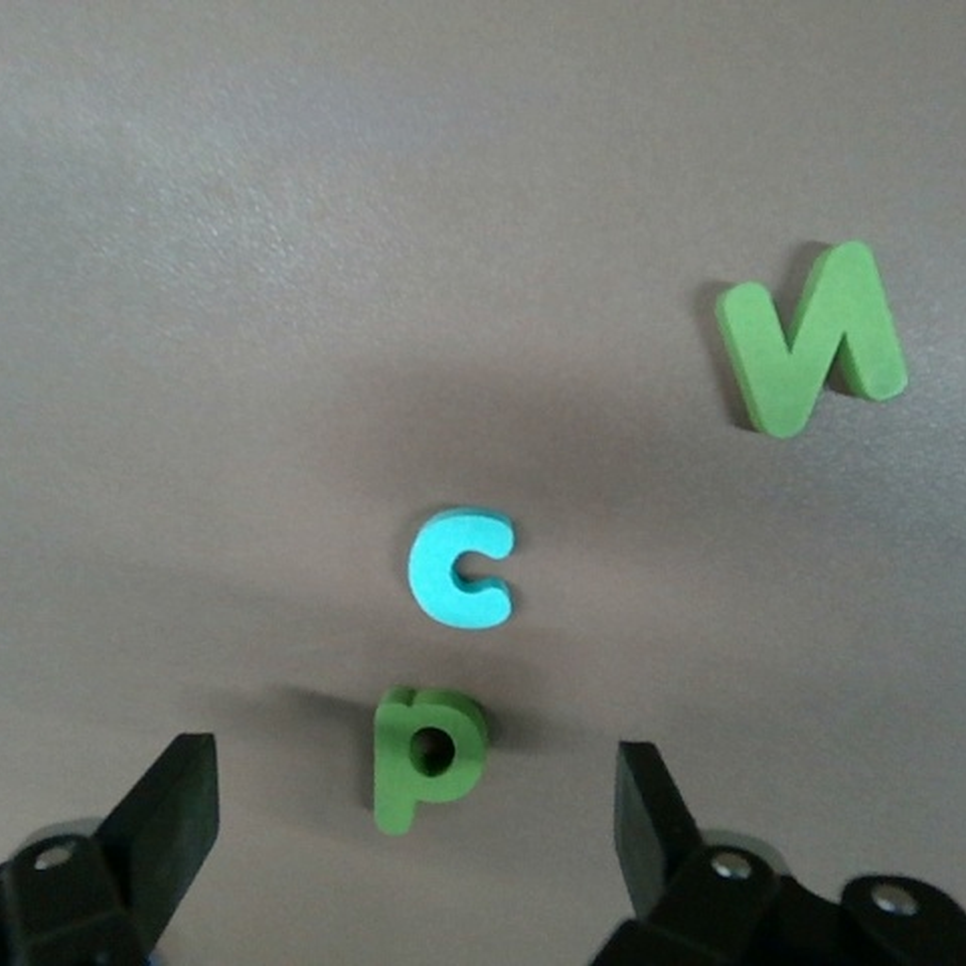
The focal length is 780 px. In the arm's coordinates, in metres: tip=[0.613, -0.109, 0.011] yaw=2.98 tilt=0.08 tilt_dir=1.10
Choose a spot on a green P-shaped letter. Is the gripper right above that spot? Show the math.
Green P-shaped letter: at (429, 733)
Going straight down, the gripper lands at: (420, 762)
Error right in the image ~ 0.002 m
Error up in the image ~ 0.004 m
Image right, in the arm's axes = (cos(yaw), sin(yaw)) = (cos(2.98), sin(2.98)) = (-0.987, 0.161)
Image up, in the arm's axes = (-sin(yaw), cos(yaw)) = (-0.161, -0.987)
Move = error right * image right + error up * image up = 0.002 * (-0.987, 0.161) + 0.004 * (-0.161, -0.987) = (-0.003, -0.004) m
New position = tip + move = (0.613, -0.109) + (-0.003, -0.004) = (0.610, -0.113) m
Distance to move = sqrt((-0.003)**2 + (-0.004)**2) = 0.005 m
Lined up (within 0.02 m)? 0.005 < 0.02, so yes
